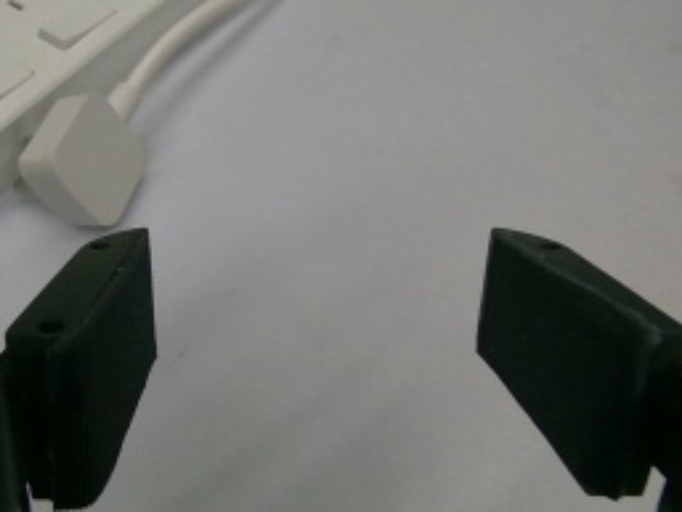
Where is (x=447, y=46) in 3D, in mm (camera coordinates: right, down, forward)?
(47, -96, 271)

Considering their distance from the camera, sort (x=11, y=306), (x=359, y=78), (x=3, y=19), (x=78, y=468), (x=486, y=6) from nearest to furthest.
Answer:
(x=78, y=468)
(x=11, y=306)
(x=3, y=19)
(x=359, y=78)
(x=486, y=6)

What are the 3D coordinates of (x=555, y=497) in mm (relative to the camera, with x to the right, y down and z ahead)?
(62, 70, 173)

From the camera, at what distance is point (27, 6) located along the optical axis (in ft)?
0.693

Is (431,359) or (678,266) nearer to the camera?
(431,359)

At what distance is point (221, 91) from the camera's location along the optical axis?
235 millimetres

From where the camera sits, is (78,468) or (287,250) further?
(287,250)

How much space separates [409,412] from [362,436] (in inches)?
0.67

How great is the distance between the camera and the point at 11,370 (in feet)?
0.225

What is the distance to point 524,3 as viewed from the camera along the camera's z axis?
11.68 inches

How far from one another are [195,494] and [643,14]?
1.012ft

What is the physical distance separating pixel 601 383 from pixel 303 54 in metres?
0.207

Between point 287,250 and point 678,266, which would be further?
point 678,266

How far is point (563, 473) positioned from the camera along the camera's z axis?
0.177 metres

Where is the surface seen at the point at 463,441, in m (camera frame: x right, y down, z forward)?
(0.036, 0.056, 0.176)

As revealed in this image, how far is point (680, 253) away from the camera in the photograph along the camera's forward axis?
0.228 metres

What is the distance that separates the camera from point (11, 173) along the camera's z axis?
19.3 centimetres

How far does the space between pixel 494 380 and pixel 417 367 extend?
25 mm

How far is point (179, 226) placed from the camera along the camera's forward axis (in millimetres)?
199

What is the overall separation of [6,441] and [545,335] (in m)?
0.076

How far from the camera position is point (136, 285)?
0.305ft

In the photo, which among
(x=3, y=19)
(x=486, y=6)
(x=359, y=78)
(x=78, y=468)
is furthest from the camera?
(x=486, y=6)

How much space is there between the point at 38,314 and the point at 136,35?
0.179 meters
